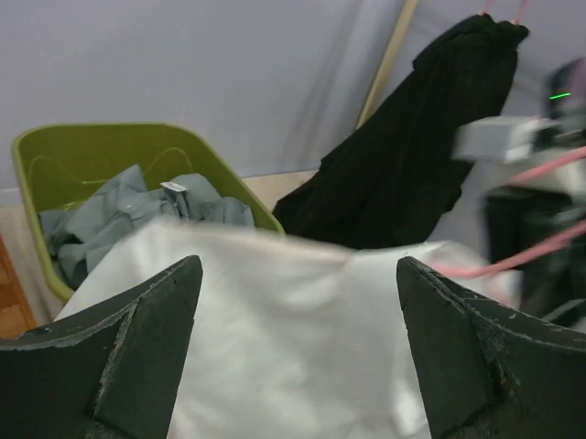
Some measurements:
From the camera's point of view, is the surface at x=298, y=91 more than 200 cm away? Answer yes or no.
No.
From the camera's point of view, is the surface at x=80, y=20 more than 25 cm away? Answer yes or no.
Yes.
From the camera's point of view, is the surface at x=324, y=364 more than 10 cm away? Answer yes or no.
Yes.
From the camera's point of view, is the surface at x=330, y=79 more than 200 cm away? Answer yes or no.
No.
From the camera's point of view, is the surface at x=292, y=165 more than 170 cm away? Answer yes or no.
No.
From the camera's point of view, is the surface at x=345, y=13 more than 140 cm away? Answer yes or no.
No.
